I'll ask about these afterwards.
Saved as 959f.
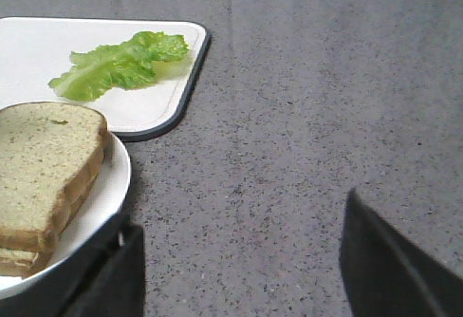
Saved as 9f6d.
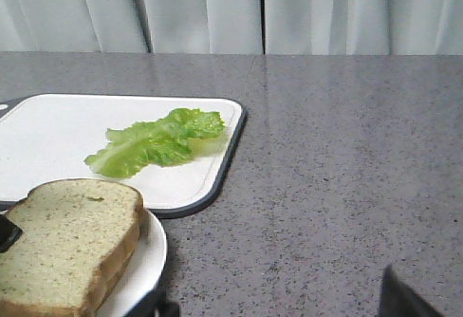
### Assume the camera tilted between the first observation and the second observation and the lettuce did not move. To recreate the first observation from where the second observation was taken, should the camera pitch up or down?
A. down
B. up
A

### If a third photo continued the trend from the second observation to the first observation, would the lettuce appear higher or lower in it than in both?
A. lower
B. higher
B

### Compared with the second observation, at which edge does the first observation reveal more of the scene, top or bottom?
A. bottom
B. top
A

